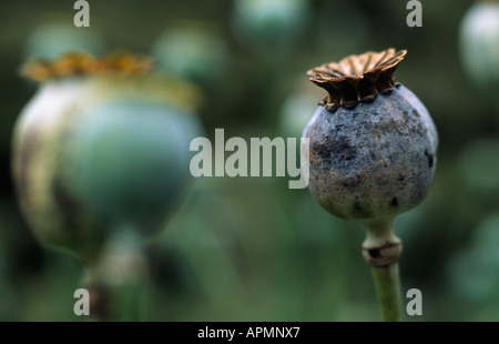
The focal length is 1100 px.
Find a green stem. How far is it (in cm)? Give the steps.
Location: (388, 292)
Edges: (384, 266), (393, 321)
Size in pixels = sqrt((393 - 384)^2 + (321 - 266)^2) = 56 px
True size ≈ 1.7 cm
Distance from the camera = focal length * true size / size in pixels = 1100 * 1.7 / 56 = 33.4 cm
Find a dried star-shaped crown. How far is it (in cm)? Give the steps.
Location: (357, 78)
Edges: (323, 88), (406, 52)
Size in pixels = sqrt((406 - 323)^2 + (88 - 52)^2) = 90 px
True size ≈ 2.7 cm
Distance from the camera = focal length * true size / size in pixels = 1100 * 2.7 / 90 = 33.0 cm
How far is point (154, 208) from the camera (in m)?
0.429
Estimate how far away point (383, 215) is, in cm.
33.8
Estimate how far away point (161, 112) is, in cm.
44.3
